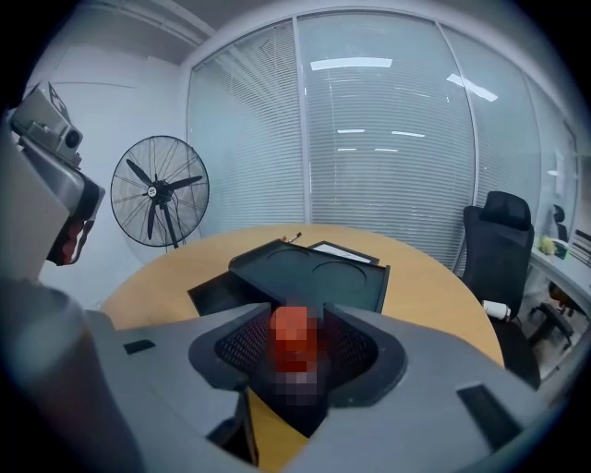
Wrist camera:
**Question:** In three-dimensional space, how far apart are the small bottle at column 293, row 333 and the surface at column 199, row 144? Measure in meters. Just the number.
**Answer:** 1.455

**Question:** In three-dimensional space, how far apart are the surface at column 400, row 145 and the surface at column 174, row 282? Measure in meters. Just the number.
**Answer:** 1.126

**Question:** In three-dimensional space, how far apart are the surface at column 359, row 204 and the surface at column 283, row 180? Measure in meters. Just the number.
**Answer:** 0.491

**Question:** In three-dimensional space, how far apart are the surface at column 286, row 196 and the surface at column 348, row 322? Measure in meters. Just the number.
**Answer:** 0.861

**Question:** How much distance separates the camera from the surface at column 348, row 322? Measure in meters. Just the number.
**Answer:** 0.075

**Question:** If you measured from the camera, would the surface at column 283, row 180 or the small bottle at column 293, row 333 be closer?
**Answer:** small bottle at column 293, row 333

**Question:** What's farther from the viewpoint: the surface at column 199, row 144 or the surface at column 359, row 204?
**Answer:** surface at column 199, row 144

